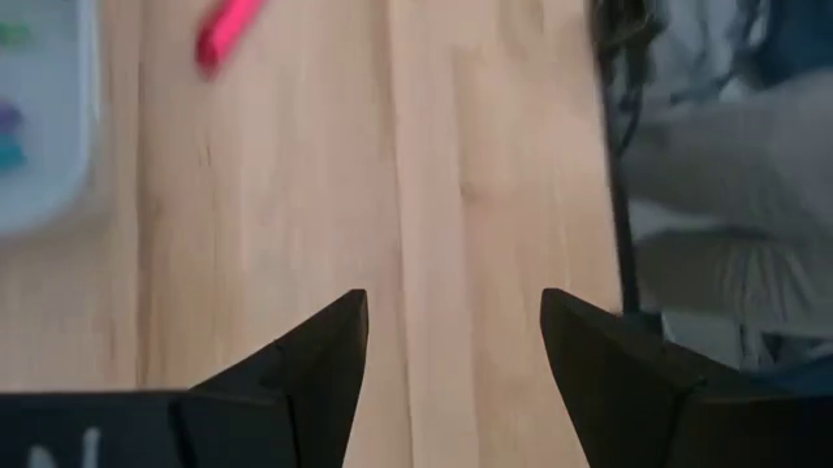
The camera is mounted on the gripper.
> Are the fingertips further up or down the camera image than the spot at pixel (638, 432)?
Up
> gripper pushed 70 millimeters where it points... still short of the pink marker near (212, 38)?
Yes
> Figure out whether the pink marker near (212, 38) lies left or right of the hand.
left
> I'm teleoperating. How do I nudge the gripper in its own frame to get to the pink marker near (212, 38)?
Left 119 millimeters / up 79 millimeters / forward 143 millimeters
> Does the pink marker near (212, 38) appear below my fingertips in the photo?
No
